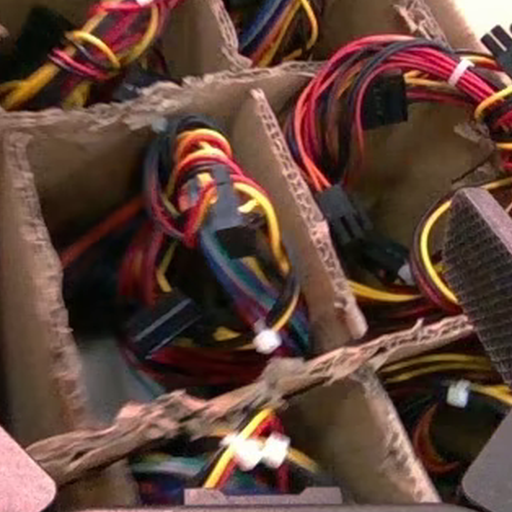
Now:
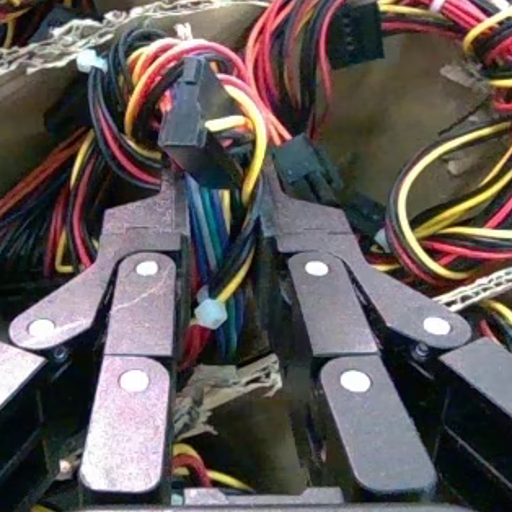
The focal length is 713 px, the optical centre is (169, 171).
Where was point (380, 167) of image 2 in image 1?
[402, 209]
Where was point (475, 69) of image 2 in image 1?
[482, 128]
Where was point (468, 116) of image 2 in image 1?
[477, 167]
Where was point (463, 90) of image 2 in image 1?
[473, 145]
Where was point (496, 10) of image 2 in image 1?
[502, 86]
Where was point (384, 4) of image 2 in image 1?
[408, 77]
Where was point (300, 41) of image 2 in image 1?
[339, 106]
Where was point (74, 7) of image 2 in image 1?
[149, 69]
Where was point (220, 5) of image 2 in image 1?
[276, 75]
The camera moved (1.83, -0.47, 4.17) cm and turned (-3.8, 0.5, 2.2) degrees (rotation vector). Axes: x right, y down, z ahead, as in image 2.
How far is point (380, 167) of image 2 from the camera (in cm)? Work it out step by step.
Match in image 1: (402, 209)
Lens distortion: small
Corrected for the turn = (402, 209) rotated by (3.8, -0.5, -2.2) degrees = (395, 153)
Disparity in x = 395 - 380 = 15 px
Pixels from centre = 395 - 169 = 226 px
Depth = (focal length × move right - pixels from centre × move ahead) / disparity = (713 × 1.83 - 226 × 4.17) / 15 = (1304.79 - 942.42) / 15 = 362.37 / 15 = 24.2 cm
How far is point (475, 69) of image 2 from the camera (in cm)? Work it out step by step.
Match in image 1: (482, 128)
Lens distortion: small
Corrected for the turn = (482, 128) rotated by (3.8, -0.5, -2.2) degrees = (474, 69)
Disparity in x = 474 - 475 = -1 px, too small to triangulate
Depth ≈ 19.2 cm
